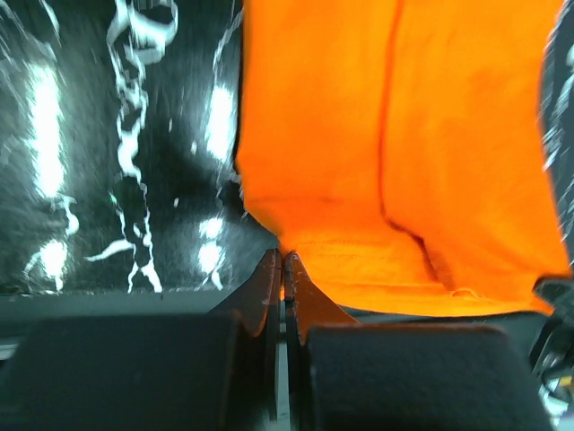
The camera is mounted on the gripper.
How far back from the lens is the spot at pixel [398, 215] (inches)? 7.8
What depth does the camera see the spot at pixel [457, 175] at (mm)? 208
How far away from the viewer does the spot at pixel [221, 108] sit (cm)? 17.4
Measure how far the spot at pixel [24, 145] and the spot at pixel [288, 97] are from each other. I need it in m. 0.123
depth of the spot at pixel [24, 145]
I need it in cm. 15.1
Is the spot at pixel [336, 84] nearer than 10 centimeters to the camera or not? no
